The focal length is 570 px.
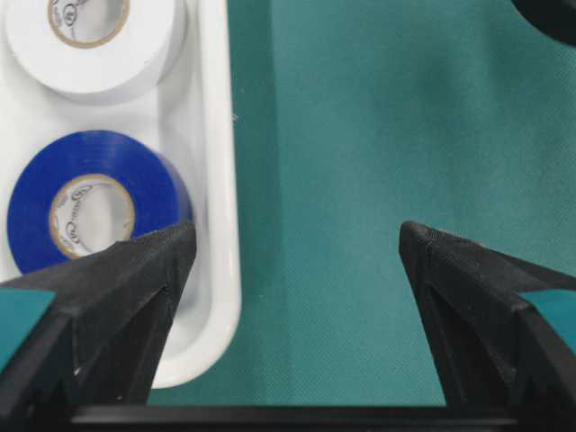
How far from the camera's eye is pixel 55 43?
24.7 cm

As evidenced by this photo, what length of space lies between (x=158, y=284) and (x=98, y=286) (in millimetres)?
30

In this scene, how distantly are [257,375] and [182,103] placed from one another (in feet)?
0.41

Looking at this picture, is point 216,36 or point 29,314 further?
point 216,36

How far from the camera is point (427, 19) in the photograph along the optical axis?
0.820ft

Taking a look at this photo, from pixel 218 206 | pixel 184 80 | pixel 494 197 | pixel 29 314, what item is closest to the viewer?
pixel 29 314

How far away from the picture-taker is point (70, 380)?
95mm

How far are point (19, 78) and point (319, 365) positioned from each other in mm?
191

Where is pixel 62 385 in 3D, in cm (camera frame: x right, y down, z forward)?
(-3.5, 2.8, 9.2)

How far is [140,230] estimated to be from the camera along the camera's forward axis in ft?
0.77

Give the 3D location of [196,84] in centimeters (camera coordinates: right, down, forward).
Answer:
(-3.7, -5.8, 25.9)

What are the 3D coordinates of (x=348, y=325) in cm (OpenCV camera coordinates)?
(2.9, 4.7, 24.0)

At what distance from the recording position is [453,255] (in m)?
0.12

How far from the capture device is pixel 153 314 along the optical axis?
0.459 feet

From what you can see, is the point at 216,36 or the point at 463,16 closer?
the point at 216,36

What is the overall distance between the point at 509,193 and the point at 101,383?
0.593 feet

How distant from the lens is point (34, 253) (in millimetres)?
239

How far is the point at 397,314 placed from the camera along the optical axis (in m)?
0.24

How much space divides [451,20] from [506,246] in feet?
0.33

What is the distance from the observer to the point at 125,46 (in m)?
0.24

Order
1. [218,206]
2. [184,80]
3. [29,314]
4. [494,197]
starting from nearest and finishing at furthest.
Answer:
[29,314], [218,206], [494,197], [184,80]

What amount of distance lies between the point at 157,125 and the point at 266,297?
9.2 centimetres

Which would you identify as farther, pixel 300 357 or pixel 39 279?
pixel 300 357
